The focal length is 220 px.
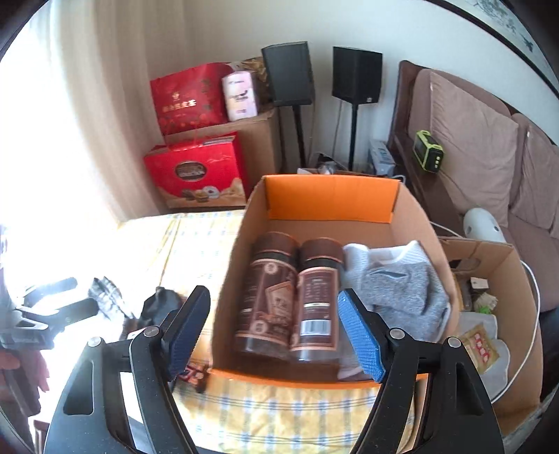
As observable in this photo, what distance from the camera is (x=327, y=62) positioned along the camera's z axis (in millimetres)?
661

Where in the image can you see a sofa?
(481, 149)

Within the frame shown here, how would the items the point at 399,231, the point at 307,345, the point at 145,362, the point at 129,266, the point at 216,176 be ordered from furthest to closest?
the point at 216,176
the point at 129,266
the point at 399,231
the point at 307,345
the point at 145,362

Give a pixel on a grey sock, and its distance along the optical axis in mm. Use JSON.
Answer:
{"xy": [398, 286], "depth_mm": 204}

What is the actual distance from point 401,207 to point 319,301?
22.6 cm

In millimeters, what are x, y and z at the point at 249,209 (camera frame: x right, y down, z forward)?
(-34, -32, 300)

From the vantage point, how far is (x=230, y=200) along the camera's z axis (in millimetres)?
703

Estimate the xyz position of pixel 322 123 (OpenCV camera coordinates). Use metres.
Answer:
(0.218, -0.486, 0.864)

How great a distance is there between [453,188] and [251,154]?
72.5 cm

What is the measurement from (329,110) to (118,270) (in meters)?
0.947

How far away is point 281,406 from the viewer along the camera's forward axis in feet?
0.620

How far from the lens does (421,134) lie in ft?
1.724

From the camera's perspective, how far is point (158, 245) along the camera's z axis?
38.7cm

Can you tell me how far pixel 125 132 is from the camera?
1.425ft

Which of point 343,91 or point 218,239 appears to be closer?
point 218,239

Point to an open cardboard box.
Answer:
(489, 279)

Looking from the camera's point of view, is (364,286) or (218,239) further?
(218,239)

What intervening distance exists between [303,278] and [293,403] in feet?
0.513

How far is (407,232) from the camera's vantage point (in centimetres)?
29.7

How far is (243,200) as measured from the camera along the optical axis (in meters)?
0.700
